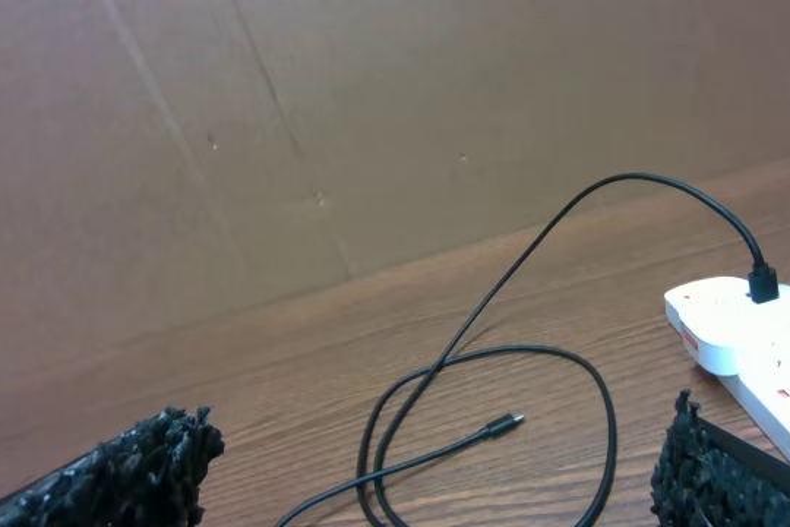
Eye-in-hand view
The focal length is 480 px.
Counting only the direction the gripper points, the connector at (761, 277) is ahead of the jaw tips by 6.9 inches.
The lateral offset of the connector at (761, 277) from the gripper fingertips is 7.4 inches to the right.
